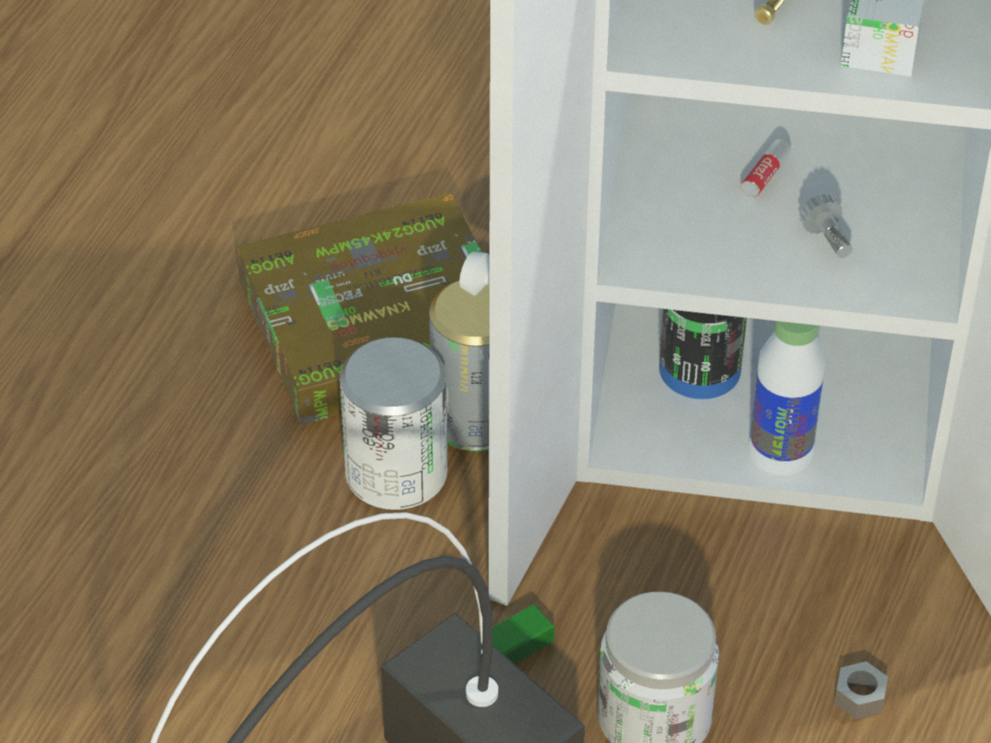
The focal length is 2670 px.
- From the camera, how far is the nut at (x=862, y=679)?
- 1.81 metres
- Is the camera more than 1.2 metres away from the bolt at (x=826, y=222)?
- Yes
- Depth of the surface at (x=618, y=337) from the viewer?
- 2.01 metres
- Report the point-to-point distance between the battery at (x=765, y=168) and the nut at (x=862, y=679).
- 0.36 metres
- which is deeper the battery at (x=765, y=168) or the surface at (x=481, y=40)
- The surface at (x=481, y=40)
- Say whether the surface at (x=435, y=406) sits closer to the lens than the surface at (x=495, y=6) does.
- No
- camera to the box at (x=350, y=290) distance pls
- 2.01 metres
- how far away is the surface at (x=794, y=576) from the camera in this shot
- 1.88 metres
